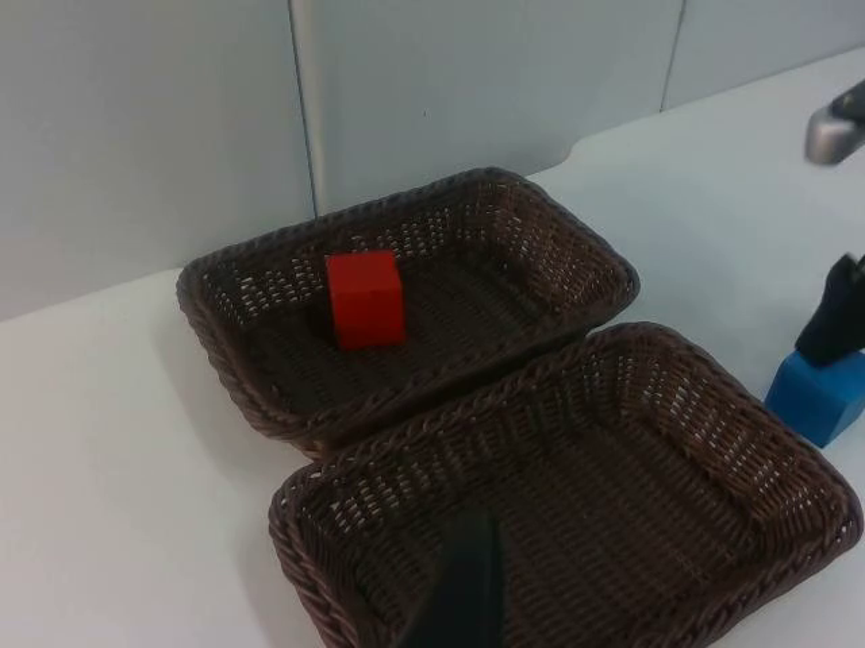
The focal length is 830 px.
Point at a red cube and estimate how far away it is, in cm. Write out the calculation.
Position in the image: (365, 282)
Edge pixels: (361, 253), (372, 344)
Apparent span = √((372 - 361)² + (344 - 253)²) = 92 px
Actual span ≈ 6.6 cm
Depth = focal length · actual span / apparent span = 830 · 6.6 / 92 = 59.5 cm
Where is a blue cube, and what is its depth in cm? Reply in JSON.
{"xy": [818, 401], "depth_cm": 54.8}
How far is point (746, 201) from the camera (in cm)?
77.0
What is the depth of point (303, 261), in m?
0.622
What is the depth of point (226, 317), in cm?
59.4
